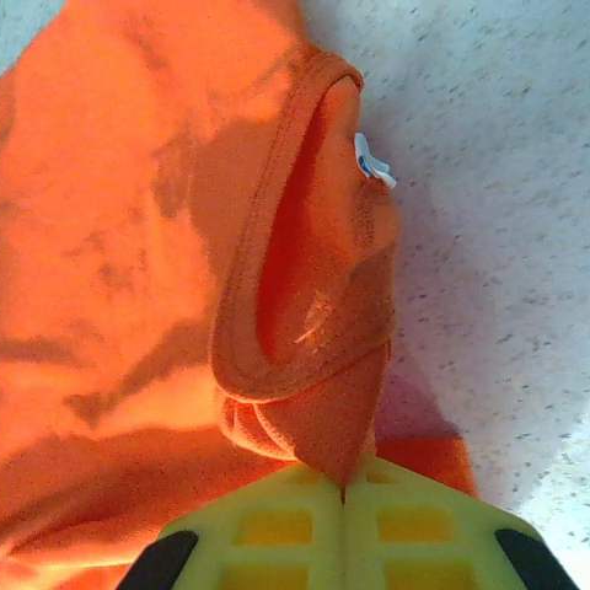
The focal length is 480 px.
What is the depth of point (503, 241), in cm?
22.6
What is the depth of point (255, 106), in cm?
26.4
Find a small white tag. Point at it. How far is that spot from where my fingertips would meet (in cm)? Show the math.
Where the fingertips would meet: at (344, 478), depth ≈ 9.3 cm
Small white tag: at (373, 161), depth ≈ 22.1 cm
Forward = object depth − fingertip depth = 22.1 − 9.3 = 12.8 cm
Right of the fingertips ≈ 1.5 cm
Down from the fingertips ≈ -9.8 cm
Total distance = √(forward² + right² + down²) = √(12.8² + 1.5² + (-9.8)²) = 16.2 cm
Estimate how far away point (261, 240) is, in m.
0.22
